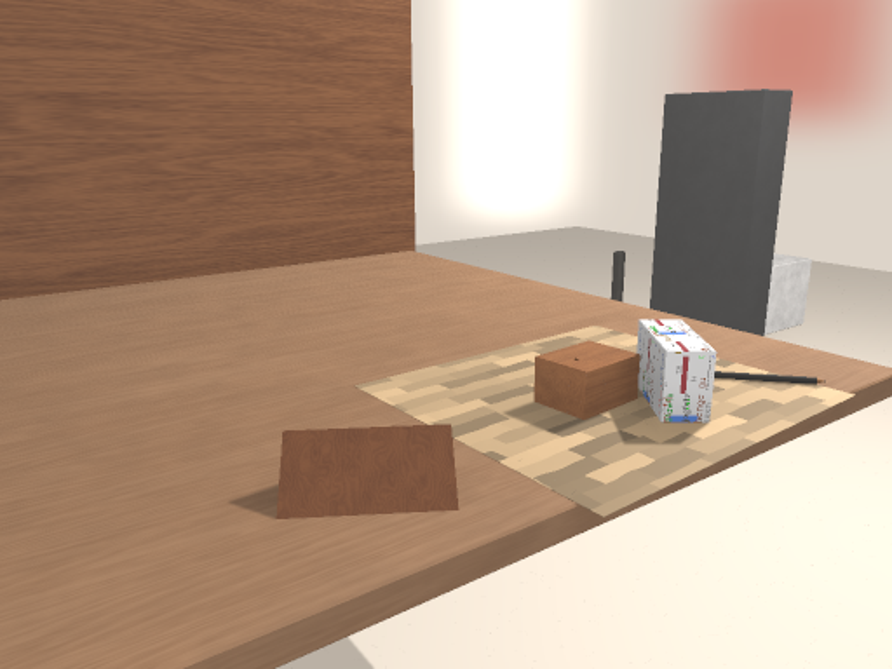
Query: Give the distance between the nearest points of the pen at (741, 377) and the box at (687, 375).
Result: about 0.03 m
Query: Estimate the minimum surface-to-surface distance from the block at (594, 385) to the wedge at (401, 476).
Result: about 0.17 m
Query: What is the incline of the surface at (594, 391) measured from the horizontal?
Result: about 90°
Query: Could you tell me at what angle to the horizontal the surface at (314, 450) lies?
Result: about 37°
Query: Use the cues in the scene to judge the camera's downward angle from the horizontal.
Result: about 16°
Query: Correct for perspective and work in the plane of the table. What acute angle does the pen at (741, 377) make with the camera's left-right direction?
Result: about 13°
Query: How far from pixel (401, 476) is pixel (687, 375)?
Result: about 0.30 m
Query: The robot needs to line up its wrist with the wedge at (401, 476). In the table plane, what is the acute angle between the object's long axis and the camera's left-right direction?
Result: about 5°
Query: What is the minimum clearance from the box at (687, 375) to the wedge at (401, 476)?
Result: about 0.23 m
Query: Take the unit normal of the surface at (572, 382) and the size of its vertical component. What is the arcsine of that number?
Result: about 0°
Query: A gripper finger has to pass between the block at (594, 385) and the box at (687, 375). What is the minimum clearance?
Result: about 0.01 m
